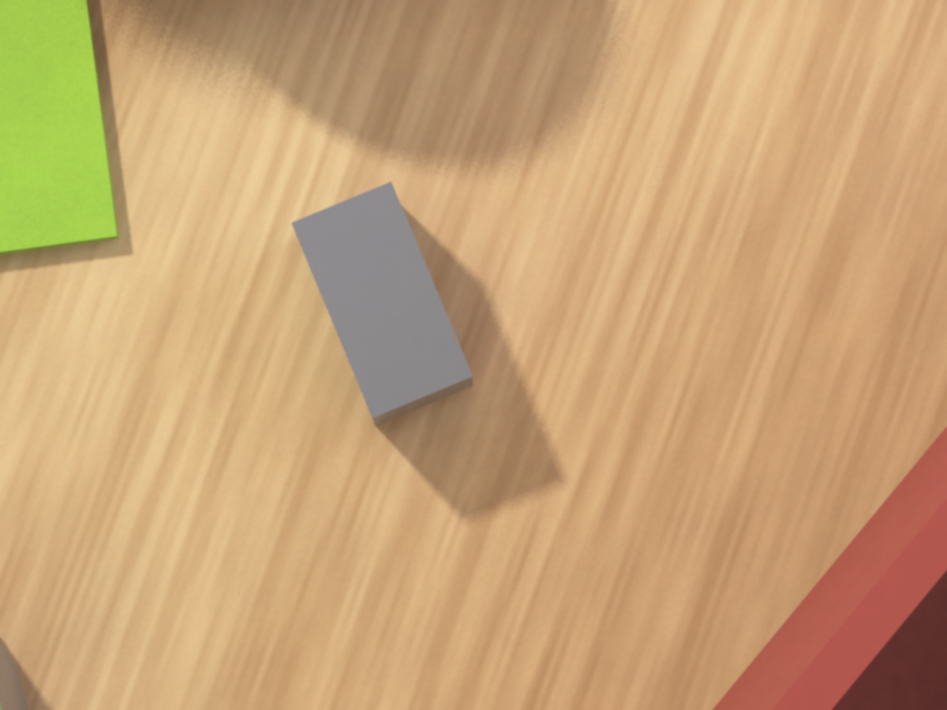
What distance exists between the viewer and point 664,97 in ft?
2.300

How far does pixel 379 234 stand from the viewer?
2.213 feet

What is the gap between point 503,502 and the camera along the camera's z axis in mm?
694

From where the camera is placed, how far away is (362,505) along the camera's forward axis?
69.4 centimetres

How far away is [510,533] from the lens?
69.3 centimetres

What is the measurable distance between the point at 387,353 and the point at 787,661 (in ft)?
0.350

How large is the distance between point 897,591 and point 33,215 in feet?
0.687

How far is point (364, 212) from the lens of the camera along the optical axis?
0.675 m

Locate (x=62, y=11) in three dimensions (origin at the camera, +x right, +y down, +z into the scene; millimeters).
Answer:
(-82, -69, 698)

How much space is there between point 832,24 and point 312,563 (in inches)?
5.92

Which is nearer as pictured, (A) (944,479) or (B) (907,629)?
(A) (944,479)

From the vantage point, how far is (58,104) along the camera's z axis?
696 mm

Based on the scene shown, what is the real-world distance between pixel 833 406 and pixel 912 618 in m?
0.045

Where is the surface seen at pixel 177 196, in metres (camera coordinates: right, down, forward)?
(-0.059, -0.032, 0.699)

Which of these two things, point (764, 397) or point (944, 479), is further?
point (764, 397)

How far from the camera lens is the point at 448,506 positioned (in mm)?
694

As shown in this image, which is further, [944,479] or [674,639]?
[674,639]
